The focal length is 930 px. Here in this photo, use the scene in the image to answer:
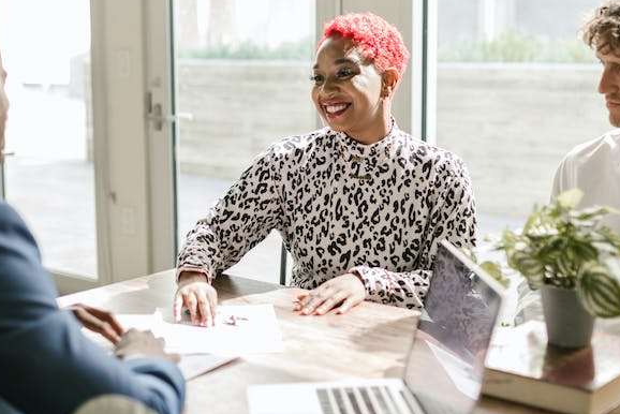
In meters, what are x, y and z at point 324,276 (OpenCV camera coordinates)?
(0.03, 0.16, 2.13)

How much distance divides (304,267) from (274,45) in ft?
4.78

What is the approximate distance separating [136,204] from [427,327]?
2735mm

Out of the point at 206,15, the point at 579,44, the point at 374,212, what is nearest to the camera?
the point at 374,212

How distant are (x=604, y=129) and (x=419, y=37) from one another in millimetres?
651

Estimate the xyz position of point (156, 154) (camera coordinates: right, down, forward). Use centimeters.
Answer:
(-64, -21, 383)

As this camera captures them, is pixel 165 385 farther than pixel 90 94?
No

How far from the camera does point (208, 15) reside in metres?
3.62

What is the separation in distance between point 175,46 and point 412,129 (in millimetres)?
1181

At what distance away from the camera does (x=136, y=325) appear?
1.64 metres

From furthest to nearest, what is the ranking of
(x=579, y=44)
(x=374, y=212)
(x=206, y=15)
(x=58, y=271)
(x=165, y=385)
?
(x=58, y=271) > (x=206, y=15) > (x=579, y=44) > (x=374, y=212) > (x=165, y=385)

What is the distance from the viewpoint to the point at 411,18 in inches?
116

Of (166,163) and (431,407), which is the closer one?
(431,407)

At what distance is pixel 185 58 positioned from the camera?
3.72m

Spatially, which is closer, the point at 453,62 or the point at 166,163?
the point at 453,62

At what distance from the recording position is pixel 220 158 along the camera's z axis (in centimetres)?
372

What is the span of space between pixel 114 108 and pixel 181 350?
2.59 meters

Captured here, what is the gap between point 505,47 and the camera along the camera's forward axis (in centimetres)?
301

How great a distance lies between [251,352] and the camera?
151cm

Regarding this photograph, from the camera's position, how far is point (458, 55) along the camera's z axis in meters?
3.03

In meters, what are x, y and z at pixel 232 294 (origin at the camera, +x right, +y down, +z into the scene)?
(-0.16, 0.18, 1.89)

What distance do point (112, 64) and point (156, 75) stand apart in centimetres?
26

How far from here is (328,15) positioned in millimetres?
3140
